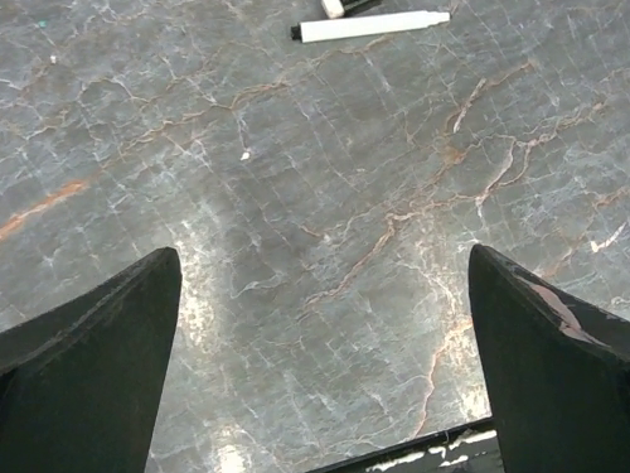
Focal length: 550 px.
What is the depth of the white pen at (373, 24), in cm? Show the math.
Actual size ~ 8.2 cm
Edge pixels: (291, 33), (449, 17)
Size in the image = sqrt((449 - 291)**2 + (33 - 17)**2) = 159 px
Depth = focal length * actual size / size in the image = 550 * 8.2 / 159 = 28.4 cm
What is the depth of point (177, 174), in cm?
27.0
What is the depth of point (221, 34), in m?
0.28
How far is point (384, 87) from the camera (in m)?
0.28
